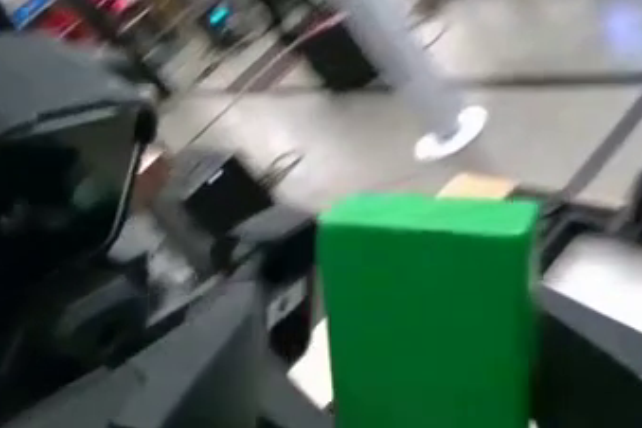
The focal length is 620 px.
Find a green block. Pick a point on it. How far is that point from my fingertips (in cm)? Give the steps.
Where the fingertips would meet: pixel (386, 316), depth: about 10.9 cm
Green block: pixel (421, 256), depth: about 8.9 cm
Forward = object depth - fingertip depth = 8.9 - 10.9 = -2.0 cm
Right of the fingertips: about 0.3 cm
Down from the fingertips: about -1.2 cm
Straight-line distance = sqrt(forward^2 + right^2 + down^2) = sqrt((-2.0)^2 + 0.3^2 + (-1.2)^2) = 2.4 cm
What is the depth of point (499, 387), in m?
0.090
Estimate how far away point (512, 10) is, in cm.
282.4
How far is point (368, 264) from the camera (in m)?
0.092
